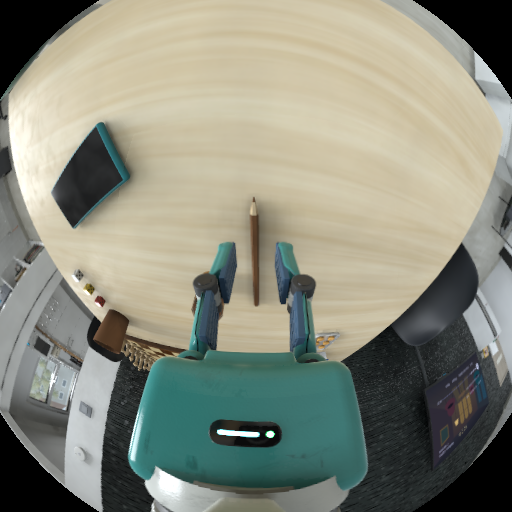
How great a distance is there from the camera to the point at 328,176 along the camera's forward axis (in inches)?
5.31

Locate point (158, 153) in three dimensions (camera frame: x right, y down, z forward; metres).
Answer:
(-0.083, -0.087, 0.121)

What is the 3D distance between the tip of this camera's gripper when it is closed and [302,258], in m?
0.08

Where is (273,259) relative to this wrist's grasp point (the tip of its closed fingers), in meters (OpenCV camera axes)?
(0.020, -0.003, 0.063)

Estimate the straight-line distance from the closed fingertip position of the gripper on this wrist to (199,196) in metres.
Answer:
0.08

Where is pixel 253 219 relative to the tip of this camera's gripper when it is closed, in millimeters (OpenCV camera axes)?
(-2, -39, 21)

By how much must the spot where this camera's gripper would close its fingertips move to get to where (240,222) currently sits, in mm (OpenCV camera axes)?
(-14, -39, 32)

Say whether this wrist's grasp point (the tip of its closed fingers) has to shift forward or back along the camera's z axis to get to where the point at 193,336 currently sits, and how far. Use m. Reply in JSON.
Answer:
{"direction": "back", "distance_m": 0.058}

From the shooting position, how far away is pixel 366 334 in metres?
0.36

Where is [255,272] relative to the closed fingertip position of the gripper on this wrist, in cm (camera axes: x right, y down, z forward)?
(0.0, 1.2, 6.6)

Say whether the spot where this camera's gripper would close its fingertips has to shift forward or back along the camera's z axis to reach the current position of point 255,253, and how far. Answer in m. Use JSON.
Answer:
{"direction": "forward", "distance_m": 0.047}

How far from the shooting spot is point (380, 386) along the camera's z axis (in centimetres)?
85.7

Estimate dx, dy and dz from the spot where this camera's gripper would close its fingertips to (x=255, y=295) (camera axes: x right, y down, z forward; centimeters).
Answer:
(0.0, 4.4, 9.5)

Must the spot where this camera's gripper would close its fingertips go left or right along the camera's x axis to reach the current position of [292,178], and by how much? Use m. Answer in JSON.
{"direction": "right", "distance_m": 0.031}

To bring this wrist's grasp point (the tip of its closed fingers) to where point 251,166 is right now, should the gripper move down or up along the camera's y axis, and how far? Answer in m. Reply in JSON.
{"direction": "up", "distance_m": 0.079}

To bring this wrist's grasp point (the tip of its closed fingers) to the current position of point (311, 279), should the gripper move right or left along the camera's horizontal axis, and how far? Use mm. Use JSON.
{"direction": "right", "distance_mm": 33}

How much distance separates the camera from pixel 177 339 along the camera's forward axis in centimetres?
37.9

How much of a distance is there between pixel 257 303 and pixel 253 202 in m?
0.15
